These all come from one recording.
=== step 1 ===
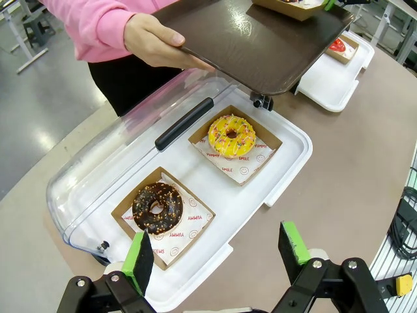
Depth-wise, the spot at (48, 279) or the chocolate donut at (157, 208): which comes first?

chocolate donut at (157, 208)

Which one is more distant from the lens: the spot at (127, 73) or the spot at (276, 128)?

spot at (127, 73)

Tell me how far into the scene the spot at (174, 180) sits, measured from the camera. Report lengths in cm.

43.4

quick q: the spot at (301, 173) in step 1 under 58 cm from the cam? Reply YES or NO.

YES

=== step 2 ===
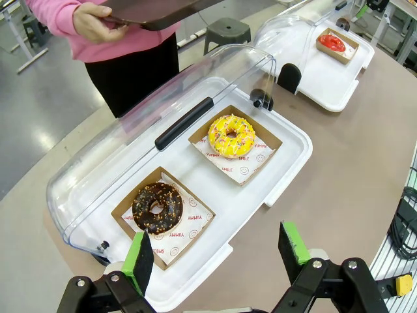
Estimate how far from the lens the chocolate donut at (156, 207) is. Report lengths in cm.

41.0

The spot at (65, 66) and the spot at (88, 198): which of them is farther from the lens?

spot at (65, 66)

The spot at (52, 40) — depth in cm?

234.1

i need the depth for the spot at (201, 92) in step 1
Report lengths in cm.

53.4

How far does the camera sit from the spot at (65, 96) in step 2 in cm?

183.1

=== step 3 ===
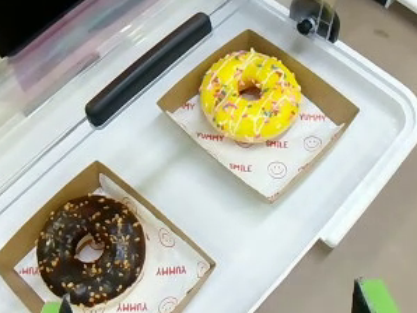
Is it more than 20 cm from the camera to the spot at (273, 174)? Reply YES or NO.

YES

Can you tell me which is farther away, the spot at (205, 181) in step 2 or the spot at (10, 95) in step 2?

spot at (10, 95) in step 2

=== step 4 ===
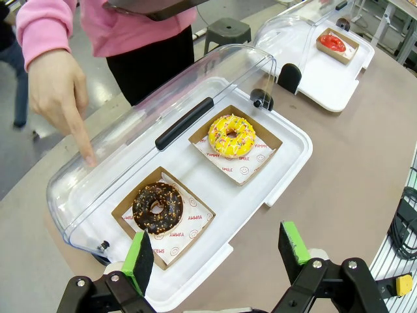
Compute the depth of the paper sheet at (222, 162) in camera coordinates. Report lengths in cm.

46.5

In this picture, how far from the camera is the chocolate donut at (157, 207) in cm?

41.2

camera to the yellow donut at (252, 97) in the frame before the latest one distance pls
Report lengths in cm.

47.3

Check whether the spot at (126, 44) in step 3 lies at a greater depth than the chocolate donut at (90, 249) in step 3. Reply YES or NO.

NO

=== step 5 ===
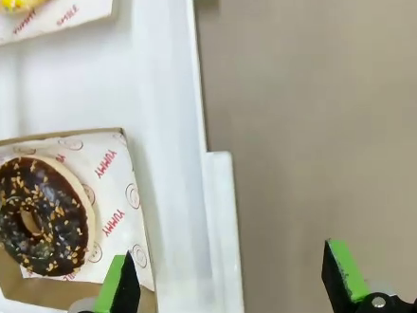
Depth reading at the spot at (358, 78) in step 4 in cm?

59.6

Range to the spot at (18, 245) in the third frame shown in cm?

41.2

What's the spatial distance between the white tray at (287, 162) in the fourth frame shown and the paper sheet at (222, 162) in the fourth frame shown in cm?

13.2

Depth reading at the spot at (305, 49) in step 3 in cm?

50.9

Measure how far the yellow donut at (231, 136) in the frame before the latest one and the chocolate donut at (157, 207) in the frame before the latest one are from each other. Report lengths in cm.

20.5

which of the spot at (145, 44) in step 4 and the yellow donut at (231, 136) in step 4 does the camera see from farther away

spot at (145, 44) in step 4

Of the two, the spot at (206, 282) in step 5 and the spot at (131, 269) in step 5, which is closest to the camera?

spot at (131, 269) in step 5

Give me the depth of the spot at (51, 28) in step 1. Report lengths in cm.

238.7

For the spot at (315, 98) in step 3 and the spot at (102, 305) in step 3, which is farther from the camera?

spot at (315, 98) in step 3

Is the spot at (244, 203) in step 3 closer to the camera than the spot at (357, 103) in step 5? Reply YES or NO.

NO

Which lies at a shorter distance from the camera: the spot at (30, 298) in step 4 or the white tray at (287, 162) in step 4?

white tray at (287, 162) in step 4

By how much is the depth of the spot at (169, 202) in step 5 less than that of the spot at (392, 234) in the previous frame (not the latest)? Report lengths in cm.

27.7

